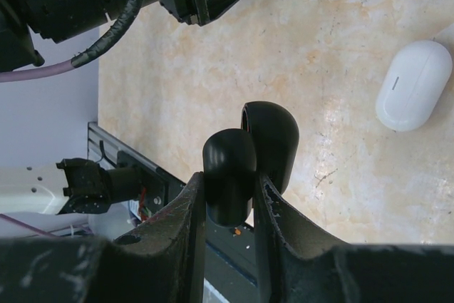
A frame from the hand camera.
gripper aperture needed for the white oval capsule?
(a) 38 millimeters
(b) 65 millimeters
-> a
What is the longest measurement of the white oval capsule?
(a) 96 millimeters
(b) 66 millimeters
-> b
What's the distance from my viewpoint to the white oval capsule?
(a) 211 millimeters
(b) 398 millimeters
(c) 112 millimeters
-> a
